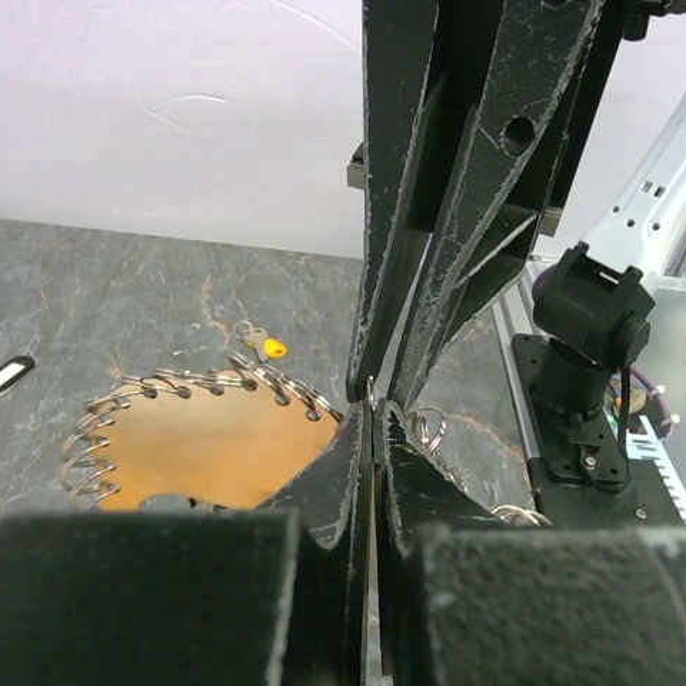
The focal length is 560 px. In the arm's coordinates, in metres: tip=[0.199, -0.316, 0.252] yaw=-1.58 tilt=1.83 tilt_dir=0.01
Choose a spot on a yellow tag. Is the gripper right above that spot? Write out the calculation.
Yellow tag: at (273, 346)
Going straight down, the gripper lands: below the picture
Offset right in the picture ≈ -0.089 m
Offset up in the picture ≈ 0.342 m
Picture right, in the arm's axes = (cos(yaw), sin(yaw)) = (cos(-1.58), sin(-1.58)) = (-0.009, -1.000)
Picture up, in the arm's axes = (-sin(yaw), cos(yaw)) = (1.000, -0.009)
Move = offset right × picture right + offset up × picture up = -0.089 × (-0.009, -1.000) + 0.342 × (1.000, -0.009) = (0.343, 0.086) m
Target = tip + move = (0.199, -0.316) + (0.343, 0.086) = (0.542, -0.230) m
Length of the move = √(0.343² + 0.086²) = 0.354 m
Lined up (within 0.02 m)? 0.354 ≥ 0.02, so no
